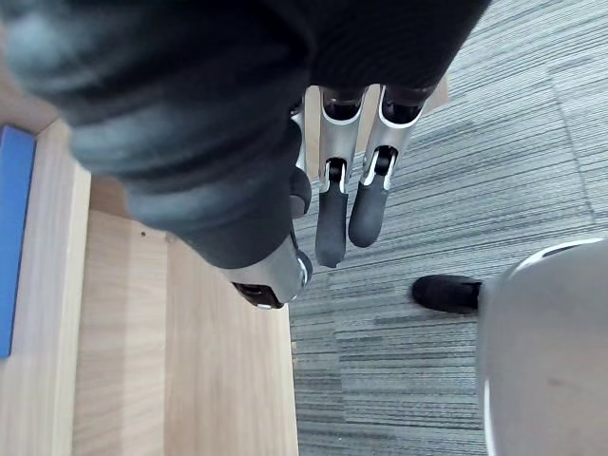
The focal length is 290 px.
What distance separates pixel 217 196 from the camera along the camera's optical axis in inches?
2.58

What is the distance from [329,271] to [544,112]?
51.7 cm

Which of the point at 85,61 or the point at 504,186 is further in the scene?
the point at 504,186

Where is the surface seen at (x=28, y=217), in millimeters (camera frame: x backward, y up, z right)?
(-390, 31, -370)

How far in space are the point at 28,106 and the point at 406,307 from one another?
692 millimetres

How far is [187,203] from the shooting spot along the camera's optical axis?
0.215 ft

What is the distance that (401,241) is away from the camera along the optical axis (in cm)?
60.8

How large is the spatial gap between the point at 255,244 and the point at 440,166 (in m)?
0.62

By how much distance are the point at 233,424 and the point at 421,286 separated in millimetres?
460

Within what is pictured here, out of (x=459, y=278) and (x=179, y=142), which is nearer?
(x=179, y=142)

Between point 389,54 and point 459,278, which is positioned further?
point 459,278

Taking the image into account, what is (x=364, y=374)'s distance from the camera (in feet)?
1.94

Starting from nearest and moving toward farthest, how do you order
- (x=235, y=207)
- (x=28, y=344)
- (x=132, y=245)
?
(x=235, y=207)
(x=28, y=344)
(x=132, y=245)

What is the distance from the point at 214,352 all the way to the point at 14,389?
299mm

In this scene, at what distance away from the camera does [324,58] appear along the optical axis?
0.07m

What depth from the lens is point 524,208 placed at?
0.51m

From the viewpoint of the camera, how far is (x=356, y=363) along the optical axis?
605mm

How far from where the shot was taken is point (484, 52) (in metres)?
0.60

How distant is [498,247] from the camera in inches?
20.38

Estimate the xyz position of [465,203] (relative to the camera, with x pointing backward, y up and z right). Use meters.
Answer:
(-0.559, 0.070, 0.333)

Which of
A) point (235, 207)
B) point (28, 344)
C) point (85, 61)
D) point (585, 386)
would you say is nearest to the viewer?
point (85, 61)

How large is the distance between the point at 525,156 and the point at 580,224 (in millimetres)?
150

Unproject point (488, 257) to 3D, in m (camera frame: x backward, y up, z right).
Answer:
(-0.522, -0.034, 0.353)
